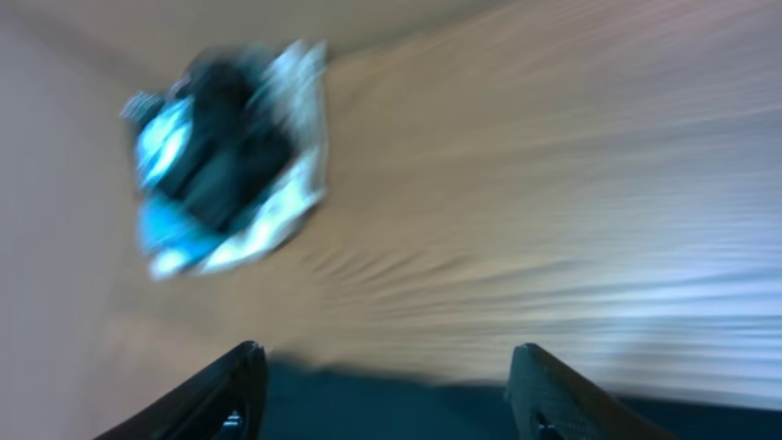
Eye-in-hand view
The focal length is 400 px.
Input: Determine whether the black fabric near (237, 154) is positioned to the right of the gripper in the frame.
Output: no
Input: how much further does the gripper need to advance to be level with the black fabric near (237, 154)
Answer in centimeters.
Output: approx. 31.5 cm
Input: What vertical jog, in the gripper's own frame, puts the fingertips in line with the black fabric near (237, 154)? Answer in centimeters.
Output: 3.5 cm down
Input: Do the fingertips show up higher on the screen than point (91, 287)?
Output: no
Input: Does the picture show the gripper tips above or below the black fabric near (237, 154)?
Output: below
